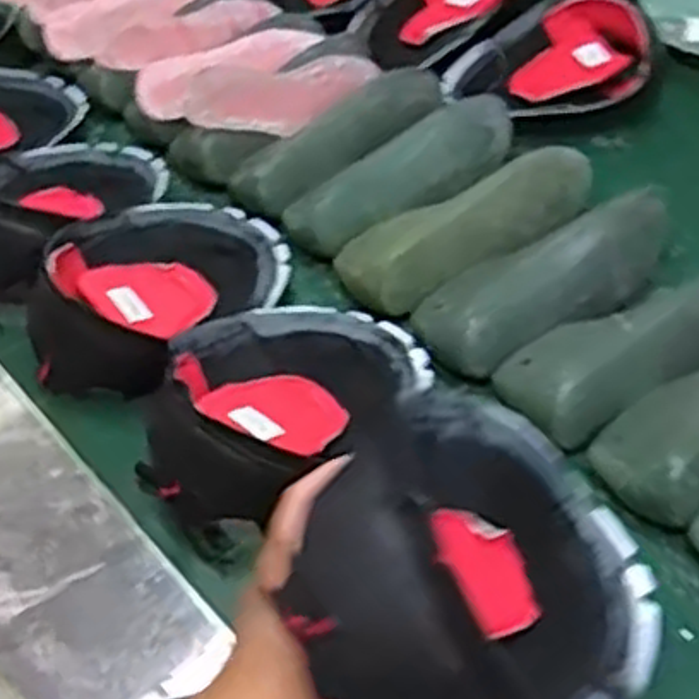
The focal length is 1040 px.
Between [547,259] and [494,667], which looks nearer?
[494,667]

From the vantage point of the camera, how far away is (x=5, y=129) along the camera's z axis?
115.6 cm

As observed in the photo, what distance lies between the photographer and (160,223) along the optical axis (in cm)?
95.1

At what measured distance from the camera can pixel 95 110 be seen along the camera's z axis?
1.19m

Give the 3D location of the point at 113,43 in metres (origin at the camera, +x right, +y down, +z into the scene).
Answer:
(-0.258, -0.331, 1.160)

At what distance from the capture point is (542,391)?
77.0 centimetres

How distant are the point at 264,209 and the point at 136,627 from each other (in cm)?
47.8

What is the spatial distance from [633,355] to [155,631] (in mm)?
393

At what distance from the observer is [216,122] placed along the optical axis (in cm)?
103.8

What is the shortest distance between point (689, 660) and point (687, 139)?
1.945 ft

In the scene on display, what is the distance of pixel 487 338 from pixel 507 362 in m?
0.03

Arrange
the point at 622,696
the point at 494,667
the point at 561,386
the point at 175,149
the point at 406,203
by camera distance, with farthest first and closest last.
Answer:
1. the point at 175,149
2. the point at 406,203
3. the point at 561,386
4. the point at 622,696
5. the point at 494,667

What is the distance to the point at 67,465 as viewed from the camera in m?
0.76

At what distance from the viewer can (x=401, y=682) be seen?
417mm

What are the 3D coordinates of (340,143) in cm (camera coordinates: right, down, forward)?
(-1.0, -19.7, 102.5)

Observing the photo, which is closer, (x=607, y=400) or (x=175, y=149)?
(x=607, y=400)

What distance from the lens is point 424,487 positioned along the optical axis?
0.44 meters

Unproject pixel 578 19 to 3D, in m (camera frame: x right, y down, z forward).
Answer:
(0.248, -0.356, 1.183)

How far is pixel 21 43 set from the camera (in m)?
1.27

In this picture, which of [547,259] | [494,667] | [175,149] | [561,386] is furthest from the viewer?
[175,149]

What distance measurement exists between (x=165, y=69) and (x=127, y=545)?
1.968 feet

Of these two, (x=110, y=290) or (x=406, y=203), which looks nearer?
(x=110, y=290)

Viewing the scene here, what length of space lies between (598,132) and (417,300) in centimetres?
33.3
